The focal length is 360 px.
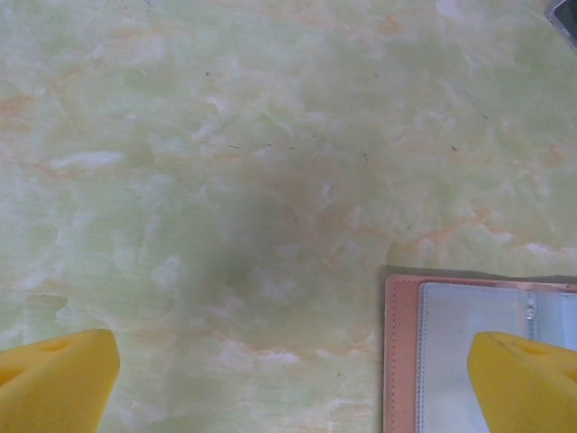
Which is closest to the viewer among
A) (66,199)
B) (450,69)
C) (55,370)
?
(55,370)

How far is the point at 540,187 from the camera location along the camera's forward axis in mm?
202

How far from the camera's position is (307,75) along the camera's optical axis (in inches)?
7.34

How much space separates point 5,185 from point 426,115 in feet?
0.682

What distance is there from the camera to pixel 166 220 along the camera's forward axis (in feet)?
0.528

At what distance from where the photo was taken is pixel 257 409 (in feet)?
0.507

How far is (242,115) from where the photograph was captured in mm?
176

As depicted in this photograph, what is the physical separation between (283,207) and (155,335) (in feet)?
0.264

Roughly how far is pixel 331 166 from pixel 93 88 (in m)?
0.120

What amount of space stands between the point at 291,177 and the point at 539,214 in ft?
0.470

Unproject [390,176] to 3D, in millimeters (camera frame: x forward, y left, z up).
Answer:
(185, -54, 21)

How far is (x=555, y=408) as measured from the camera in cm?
6.3

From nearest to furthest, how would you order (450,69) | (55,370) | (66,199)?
1. (55,370)
2. (66,199)
3. (450,69)

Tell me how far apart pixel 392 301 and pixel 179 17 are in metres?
0.178

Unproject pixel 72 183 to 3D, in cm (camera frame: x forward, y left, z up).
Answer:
(15.6, 9.6, 1.4)

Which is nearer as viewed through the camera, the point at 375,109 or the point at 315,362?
the point at 315,362

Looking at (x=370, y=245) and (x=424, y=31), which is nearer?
(x=370, y=245)

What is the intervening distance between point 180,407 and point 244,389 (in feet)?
0.090

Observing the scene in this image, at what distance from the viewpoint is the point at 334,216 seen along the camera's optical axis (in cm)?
17.6

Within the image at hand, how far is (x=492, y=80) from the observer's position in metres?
0.208

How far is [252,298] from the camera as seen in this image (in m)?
0.162

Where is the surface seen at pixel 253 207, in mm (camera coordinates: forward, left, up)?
(169, 17, 4)

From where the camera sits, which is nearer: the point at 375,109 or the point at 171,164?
the point at 171,164
